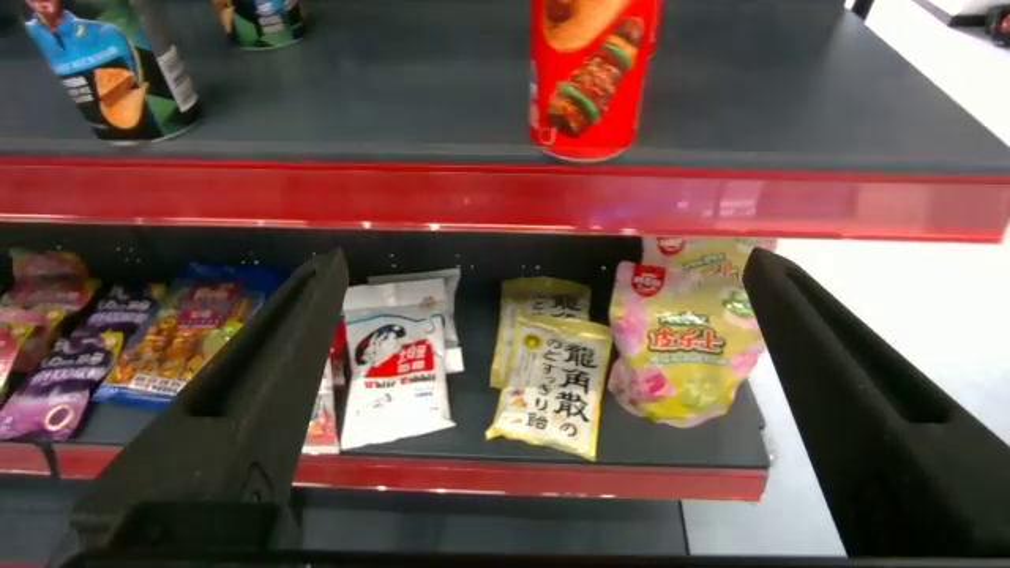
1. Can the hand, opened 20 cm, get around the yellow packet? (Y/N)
Y
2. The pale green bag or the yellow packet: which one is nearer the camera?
pale green bag
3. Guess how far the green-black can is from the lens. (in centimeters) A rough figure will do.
29
